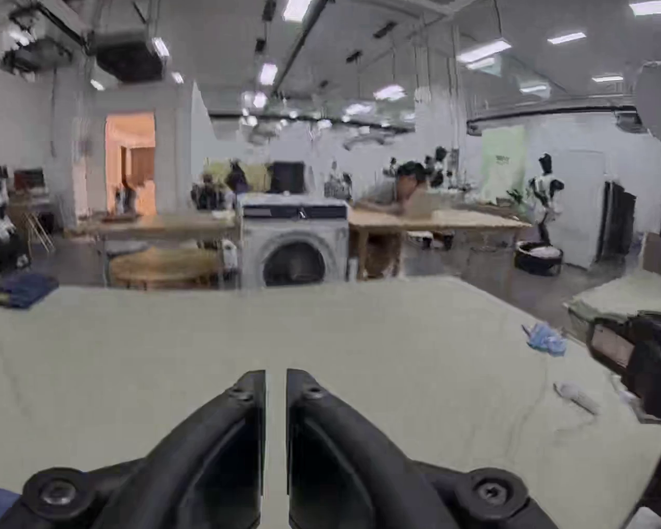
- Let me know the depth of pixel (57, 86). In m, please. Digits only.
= 3.27
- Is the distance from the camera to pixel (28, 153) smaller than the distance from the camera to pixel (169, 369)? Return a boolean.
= False
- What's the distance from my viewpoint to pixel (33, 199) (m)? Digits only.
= 3.16
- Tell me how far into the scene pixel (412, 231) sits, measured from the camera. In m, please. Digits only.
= 1.78
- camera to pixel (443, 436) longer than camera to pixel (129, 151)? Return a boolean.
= False
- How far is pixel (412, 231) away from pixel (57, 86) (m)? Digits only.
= 6.68
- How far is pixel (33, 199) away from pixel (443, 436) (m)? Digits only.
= 5.98
